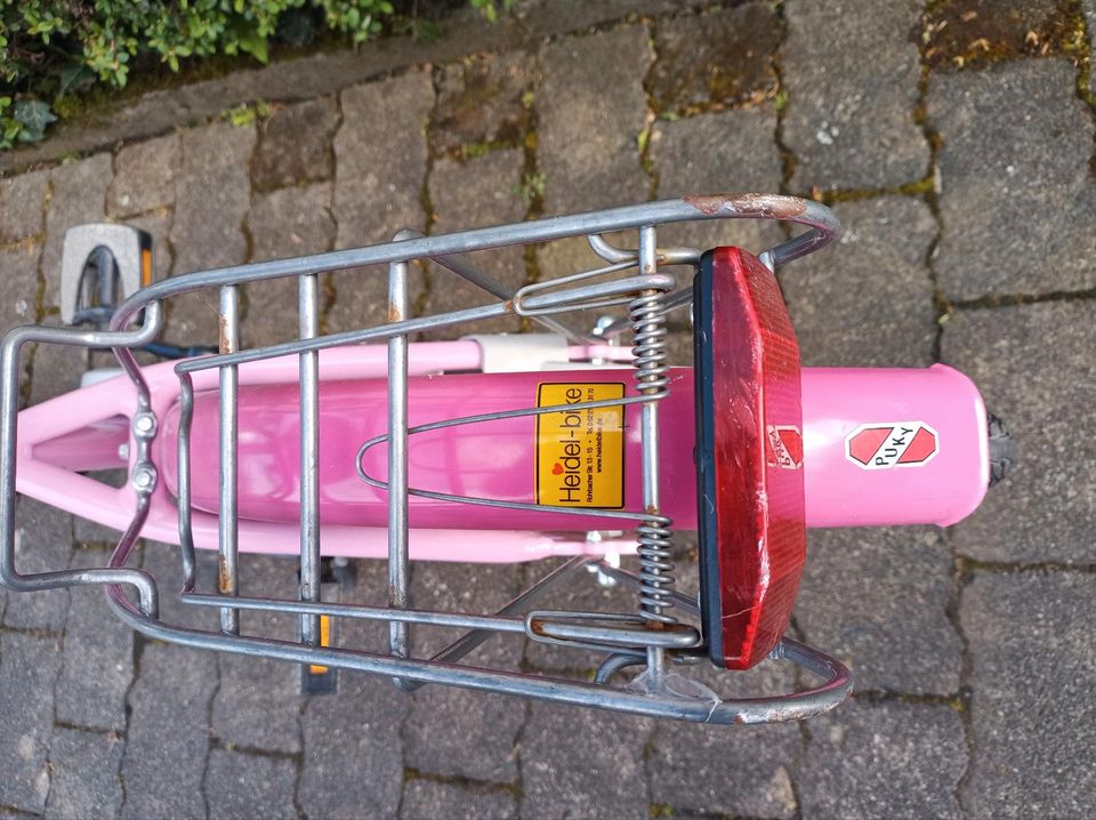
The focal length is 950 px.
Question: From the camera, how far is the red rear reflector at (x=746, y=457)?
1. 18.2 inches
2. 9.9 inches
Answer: 2

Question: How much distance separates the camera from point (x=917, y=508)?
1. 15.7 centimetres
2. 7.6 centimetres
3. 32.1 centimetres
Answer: 3

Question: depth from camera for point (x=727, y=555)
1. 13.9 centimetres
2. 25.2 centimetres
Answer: 2

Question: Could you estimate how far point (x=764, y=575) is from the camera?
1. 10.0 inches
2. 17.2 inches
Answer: 1

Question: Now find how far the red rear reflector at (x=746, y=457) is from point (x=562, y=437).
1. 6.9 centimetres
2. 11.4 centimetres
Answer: 1

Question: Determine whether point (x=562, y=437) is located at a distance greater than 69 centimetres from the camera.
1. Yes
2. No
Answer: 2

